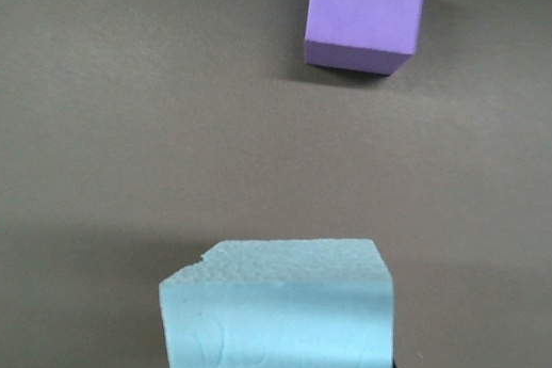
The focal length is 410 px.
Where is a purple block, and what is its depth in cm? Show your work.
Location: (366, 3)
Edge pixels: (309, 5), (418, 19)
Span in pixels = sqrt((418 - 309)^2 + (19 - 5)^2) = 110 px
Actual span ≈ 6.2 cm
Depth = focal length * actual span / span in pixels = 410 * 6.2 / 110 = 23.1 cm
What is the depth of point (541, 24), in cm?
28.7
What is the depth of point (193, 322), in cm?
9.9
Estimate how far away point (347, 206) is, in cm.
30.1
